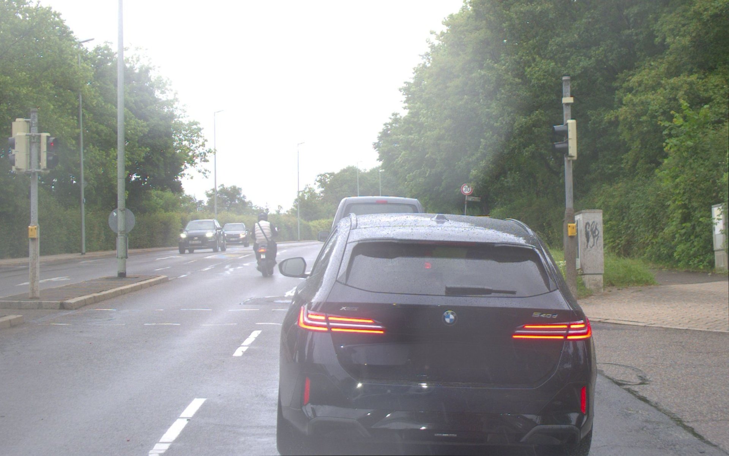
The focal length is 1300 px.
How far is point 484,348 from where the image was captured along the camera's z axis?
22.1 ft

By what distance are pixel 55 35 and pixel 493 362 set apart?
5061 cm

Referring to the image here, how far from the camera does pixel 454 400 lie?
22.0ft

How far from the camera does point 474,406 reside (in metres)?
6.66

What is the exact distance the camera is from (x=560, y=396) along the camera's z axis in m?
6.74

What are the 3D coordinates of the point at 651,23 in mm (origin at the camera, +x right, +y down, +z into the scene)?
(9305, -6385, 41876)

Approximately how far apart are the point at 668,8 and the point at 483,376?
32446 millimetres

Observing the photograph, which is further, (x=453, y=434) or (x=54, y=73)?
(x=54, y=73)

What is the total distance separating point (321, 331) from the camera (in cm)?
676

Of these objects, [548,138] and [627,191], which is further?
[548,138]

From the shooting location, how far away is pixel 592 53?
3896 cm

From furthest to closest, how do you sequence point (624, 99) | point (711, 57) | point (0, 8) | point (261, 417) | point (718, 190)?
1. point (0, 8)
2. point (624, 99)
3. point (711, 57)
4. point (718, 190)
5. point (261, 417)

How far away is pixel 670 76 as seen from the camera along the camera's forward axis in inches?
1374

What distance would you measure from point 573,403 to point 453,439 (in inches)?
26.0

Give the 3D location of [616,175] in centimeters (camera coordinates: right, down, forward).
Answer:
(764, -143, 3901)

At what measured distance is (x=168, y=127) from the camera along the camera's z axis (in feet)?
257

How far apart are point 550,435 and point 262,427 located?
1.49 m

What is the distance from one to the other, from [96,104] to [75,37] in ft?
20.8

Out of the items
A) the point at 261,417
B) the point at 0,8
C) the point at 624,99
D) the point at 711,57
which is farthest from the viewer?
the point at 0,8

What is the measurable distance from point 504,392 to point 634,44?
3436 cm

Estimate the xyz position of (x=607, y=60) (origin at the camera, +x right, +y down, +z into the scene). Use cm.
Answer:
(723, -474, 3830)

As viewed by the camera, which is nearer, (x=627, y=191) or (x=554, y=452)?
(x=554, y=452)

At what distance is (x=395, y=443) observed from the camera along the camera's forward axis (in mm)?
6649
